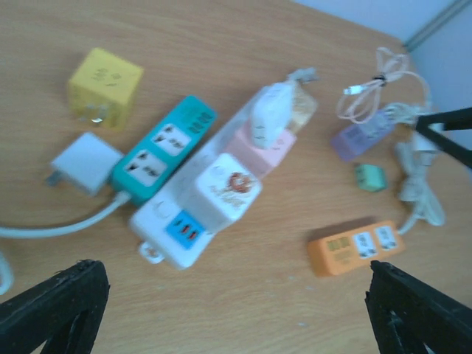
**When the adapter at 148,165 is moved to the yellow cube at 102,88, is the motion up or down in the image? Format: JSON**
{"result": "up"}

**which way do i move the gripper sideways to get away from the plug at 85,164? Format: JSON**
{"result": "right"}

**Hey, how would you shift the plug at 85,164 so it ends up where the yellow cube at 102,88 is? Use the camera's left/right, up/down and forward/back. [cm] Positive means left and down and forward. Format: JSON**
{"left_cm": -1.3, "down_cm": -7.9, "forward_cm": 0.7}

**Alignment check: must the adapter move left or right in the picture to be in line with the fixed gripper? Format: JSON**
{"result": "right"}

